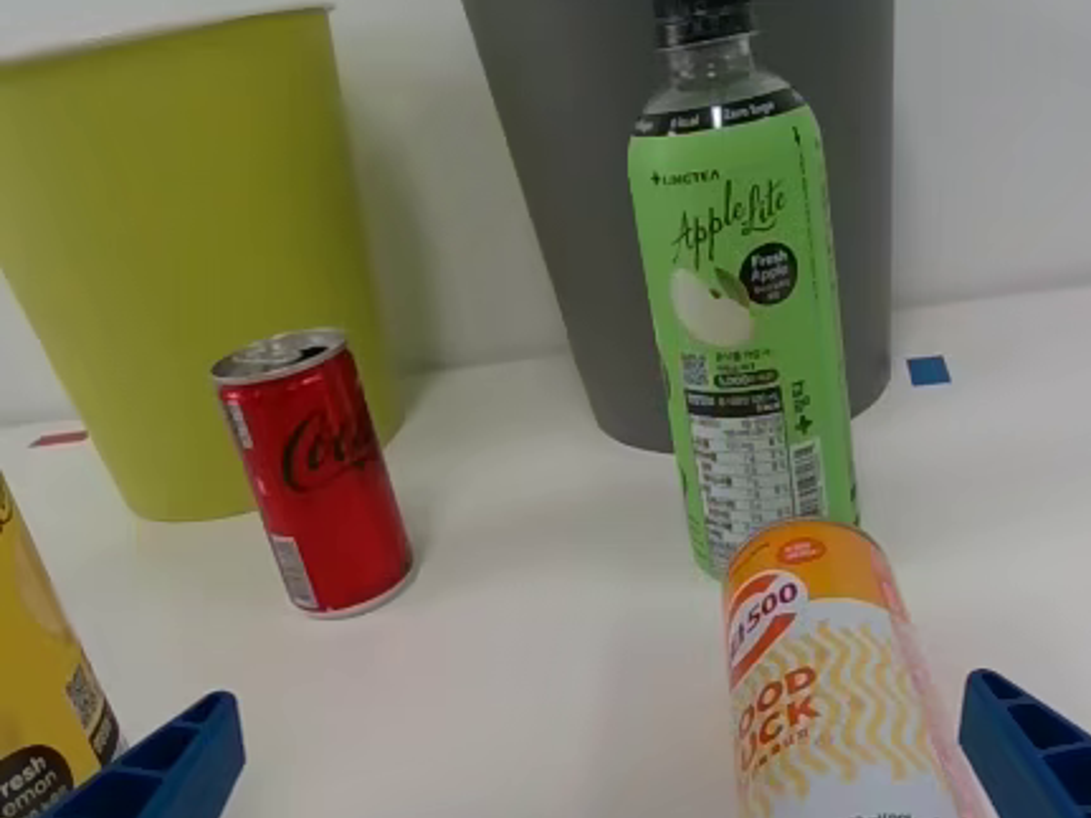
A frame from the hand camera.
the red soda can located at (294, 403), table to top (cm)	10.3
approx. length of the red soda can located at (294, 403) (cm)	11.2
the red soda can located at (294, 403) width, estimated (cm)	4.8
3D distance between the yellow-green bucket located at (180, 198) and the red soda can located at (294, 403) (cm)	14.8
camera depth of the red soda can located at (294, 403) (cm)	35.7
